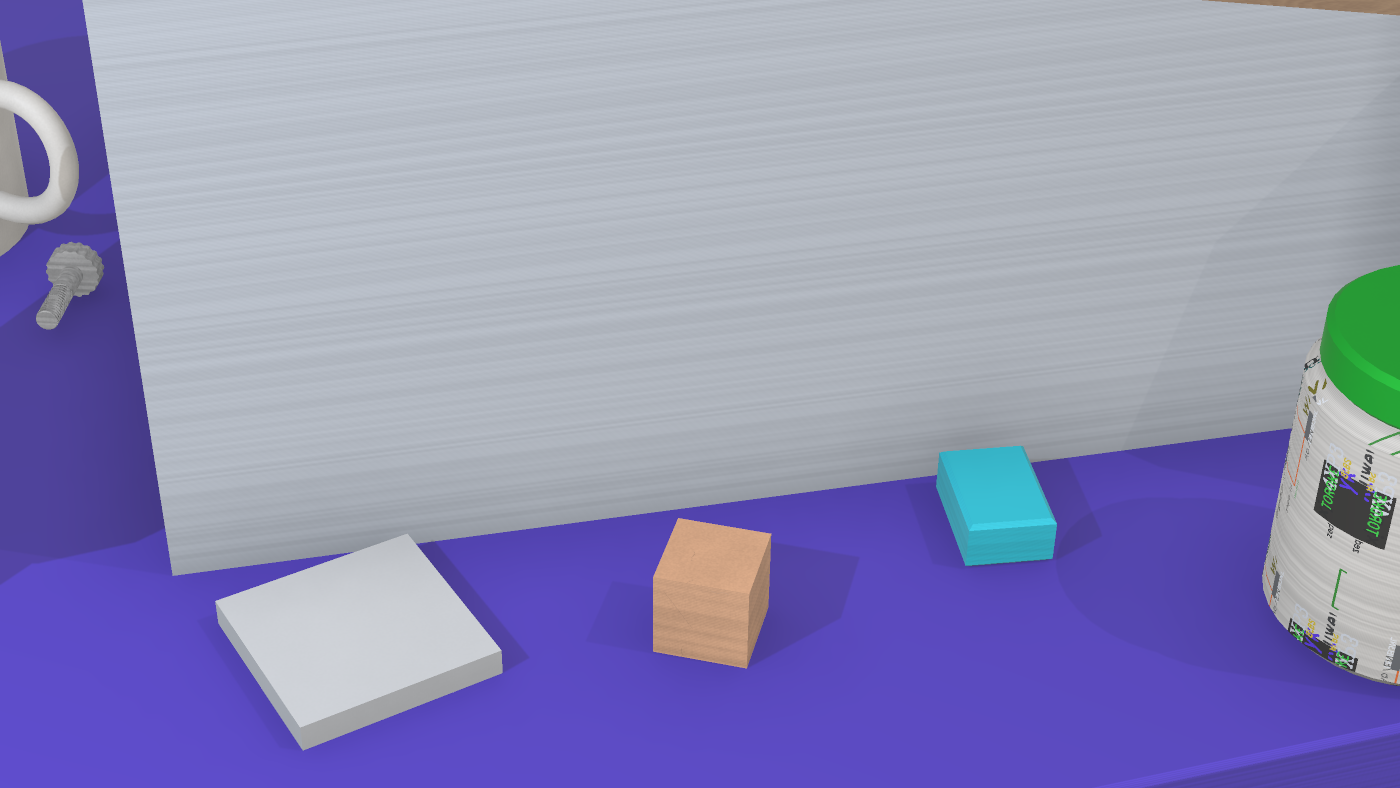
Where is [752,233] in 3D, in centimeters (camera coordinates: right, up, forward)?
(1.5, 4.7, 66.6)

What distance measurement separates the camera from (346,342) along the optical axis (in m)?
0.66

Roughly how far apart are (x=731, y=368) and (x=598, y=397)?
4.2 centimetres

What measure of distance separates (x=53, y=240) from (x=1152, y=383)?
408 millimetres

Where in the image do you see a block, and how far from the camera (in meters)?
[995, 506], 0.696 meters

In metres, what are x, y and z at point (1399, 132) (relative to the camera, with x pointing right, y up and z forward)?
(0.216, 0.081, 0.699)

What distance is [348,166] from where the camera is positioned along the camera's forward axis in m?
0.62

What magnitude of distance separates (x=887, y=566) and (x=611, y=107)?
170 mm

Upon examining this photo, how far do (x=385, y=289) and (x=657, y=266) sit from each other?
0.08 meters

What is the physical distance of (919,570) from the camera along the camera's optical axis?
696mm

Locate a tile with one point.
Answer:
[357, 640]

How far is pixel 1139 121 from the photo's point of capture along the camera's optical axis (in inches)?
26.57

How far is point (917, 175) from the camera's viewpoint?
66.8 cm

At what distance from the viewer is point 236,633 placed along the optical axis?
65.5 centimetres

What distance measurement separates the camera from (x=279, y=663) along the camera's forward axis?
25.38 inches

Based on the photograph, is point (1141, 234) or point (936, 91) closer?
point (936, 91)

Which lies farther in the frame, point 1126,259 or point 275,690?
point 1126,259

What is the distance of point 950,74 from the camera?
651mm
